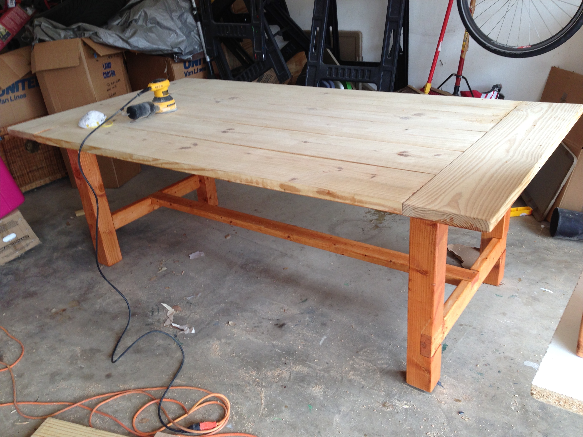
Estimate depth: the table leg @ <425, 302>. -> approximately 7.2 ft
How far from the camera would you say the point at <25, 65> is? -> approximately 13.4 ft
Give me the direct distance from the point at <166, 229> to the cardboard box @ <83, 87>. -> approximately 3.9 ft
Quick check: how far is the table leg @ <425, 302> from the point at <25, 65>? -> approximately 10.6 ft
